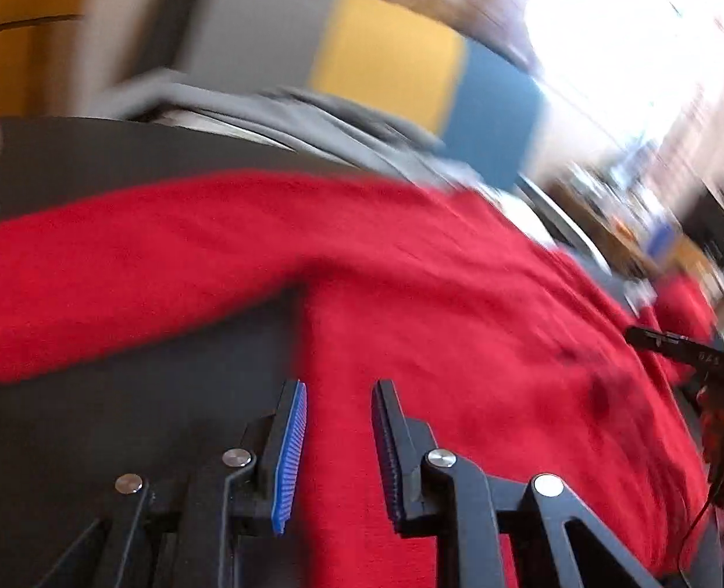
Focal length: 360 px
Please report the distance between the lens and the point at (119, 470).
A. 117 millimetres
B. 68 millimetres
A
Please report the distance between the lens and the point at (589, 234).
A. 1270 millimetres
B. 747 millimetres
A
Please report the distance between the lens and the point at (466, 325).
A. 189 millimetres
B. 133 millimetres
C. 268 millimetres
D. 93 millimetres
C
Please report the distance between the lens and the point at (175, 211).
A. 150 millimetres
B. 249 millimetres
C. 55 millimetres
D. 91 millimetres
B
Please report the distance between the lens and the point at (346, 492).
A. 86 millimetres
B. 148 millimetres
B
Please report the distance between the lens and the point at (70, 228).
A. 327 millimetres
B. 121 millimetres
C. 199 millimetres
C
